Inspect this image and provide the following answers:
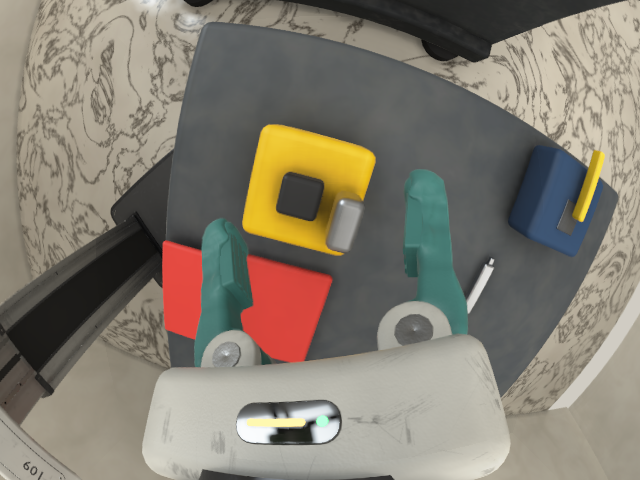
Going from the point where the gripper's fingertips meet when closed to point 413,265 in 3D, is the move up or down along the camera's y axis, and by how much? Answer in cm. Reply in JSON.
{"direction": "down", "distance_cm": 2.0}

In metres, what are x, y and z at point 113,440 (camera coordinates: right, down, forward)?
(-1.089, 1.057, 0.953)

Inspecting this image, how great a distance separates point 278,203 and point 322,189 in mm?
32

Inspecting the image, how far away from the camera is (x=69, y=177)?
107.1cm

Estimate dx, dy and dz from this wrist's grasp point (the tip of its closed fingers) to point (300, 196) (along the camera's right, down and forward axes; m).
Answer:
(-0.013, -0.018, 0.072)

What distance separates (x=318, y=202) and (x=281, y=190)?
27 mm

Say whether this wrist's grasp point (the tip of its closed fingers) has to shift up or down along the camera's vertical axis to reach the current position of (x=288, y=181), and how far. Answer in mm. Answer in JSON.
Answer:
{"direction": "up", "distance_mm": 28}

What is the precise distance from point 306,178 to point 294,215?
2.7 centimetres

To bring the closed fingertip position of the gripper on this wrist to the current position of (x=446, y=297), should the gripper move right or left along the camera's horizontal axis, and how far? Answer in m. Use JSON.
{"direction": "right", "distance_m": 0.033}

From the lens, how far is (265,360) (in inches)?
2.99

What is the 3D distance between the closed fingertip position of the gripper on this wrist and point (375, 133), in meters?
0.162

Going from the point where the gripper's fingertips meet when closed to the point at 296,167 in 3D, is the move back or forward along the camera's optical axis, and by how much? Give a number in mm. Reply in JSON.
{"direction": "forward", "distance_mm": 82}

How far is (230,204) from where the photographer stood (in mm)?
278

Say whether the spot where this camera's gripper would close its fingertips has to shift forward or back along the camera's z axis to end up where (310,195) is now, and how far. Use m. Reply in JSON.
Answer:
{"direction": "forward", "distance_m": 0.072}

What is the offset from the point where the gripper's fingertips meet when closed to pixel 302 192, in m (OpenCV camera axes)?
(-0.012, -0.021, 0.071)

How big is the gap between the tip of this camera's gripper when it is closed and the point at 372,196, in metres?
0.161

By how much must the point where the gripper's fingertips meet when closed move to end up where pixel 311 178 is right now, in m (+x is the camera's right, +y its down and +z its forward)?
(-0.006, -0.031, 0.075)

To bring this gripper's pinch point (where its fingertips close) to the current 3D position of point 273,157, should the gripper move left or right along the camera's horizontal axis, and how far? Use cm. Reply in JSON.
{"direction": "left", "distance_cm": 3.4}

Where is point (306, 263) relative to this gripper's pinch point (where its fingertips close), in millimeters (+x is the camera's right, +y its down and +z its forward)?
(-14, 37, 179)

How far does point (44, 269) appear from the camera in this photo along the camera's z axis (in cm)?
130.2
